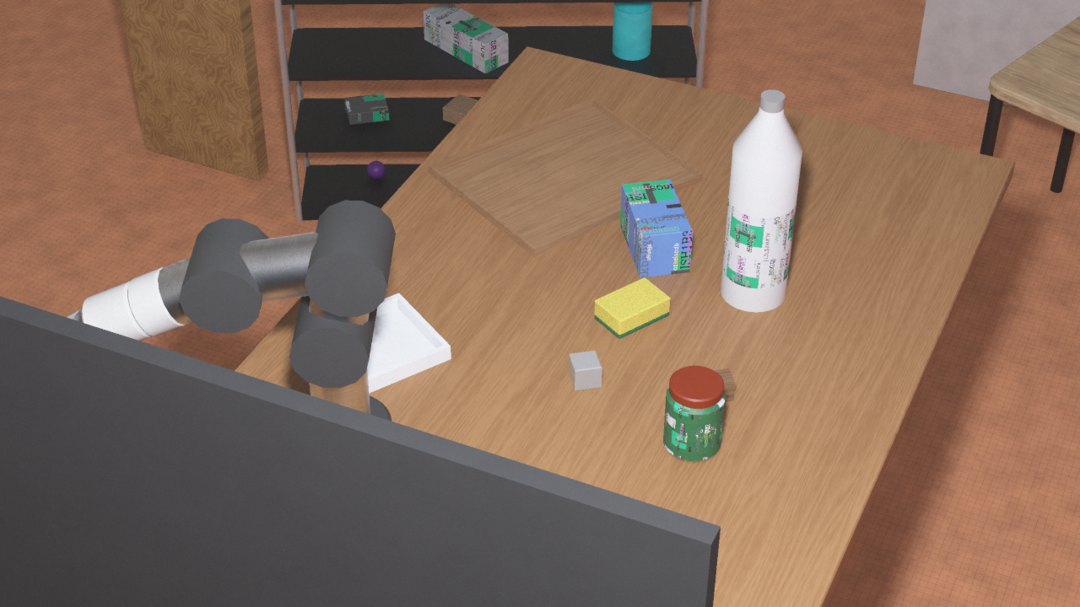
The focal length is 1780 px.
Prompt: Between the surface at <658, 177> and the bottle seen at <761, 209>, what's closest to the camera?
Response: The bottle seen at <761, 209> sits closer.

Prompt: Between the surface at <1044, 70> and the jar seen at <694, 413>, what's closest to the camera?
Response: The jar seen at <694, 413> sits closer.

Prompt: Between the surface at <280, 214> and the surface at <535, 233>, what's closest to the camera?
Response: The surface at <535, 233> sits closer.

Prompt: Depth estimate for the sponge seen at <632, 308>, please.
Response: Looks like 2.33m.

Prompt: Tell me the distance from the camera to the box seen at <656, 228>.
Response: The depth is 2.40m.

